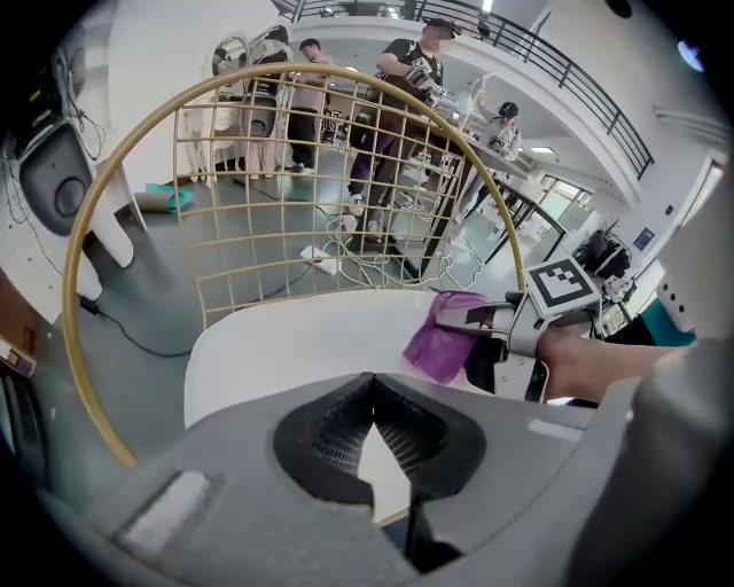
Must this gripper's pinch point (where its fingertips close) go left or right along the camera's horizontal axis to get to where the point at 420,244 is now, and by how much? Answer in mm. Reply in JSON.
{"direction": "right", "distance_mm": 382}

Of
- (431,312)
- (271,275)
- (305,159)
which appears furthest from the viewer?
(305,159)

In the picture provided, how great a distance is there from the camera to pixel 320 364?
0.632ft

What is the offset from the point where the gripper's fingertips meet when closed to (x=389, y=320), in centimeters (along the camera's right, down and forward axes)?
(2.1, -0.6, 15.1)

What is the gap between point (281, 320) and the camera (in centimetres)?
20.6

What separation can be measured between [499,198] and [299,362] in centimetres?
38.1

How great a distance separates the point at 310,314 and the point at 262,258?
2.606 ft

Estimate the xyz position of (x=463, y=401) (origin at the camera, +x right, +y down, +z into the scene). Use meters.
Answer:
(0.049, 0.059, 0.075)

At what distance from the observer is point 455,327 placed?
195 millimetres

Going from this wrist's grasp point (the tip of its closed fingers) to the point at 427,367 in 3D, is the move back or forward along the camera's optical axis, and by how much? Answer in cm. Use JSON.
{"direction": "forward", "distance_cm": 10.0}

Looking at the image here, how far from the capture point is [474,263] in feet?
4.716

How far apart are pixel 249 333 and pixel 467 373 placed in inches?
10.95

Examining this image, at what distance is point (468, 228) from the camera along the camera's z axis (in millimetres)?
2007

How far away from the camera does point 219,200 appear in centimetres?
104.4

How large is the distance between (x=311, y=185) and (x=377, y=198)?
1.143 meters

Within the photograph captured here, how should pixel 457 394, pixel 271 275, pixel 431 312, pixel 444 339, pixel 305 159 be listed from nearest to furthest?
pixel 457 394 < pixel 444 339 < pixel 431 312 < pixel 271 275 < pixel 305 159

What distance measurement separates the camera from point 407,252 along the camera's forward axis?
1161 millimetres

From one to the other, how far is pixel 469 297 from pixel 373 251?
34.43 inches

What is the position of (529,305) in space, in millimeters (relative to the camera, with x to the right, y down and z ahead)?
(148, 15, 128)

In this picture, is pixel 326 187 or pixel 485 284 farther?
pixel 326 187

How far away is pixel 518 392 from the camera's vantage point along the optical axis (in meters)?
0.115

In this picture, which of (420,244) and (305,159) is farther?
(305,159)

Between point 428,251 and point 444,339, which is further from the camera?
point 428,251

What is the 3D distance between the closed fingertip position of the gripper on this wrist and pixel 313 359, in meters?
0.117

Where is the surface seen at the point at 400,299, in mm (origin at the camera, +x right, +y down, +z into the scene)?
(51, 17, 286)

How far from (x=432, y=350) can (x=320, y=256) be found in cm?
79.3

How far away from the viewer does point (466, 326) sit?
183mm
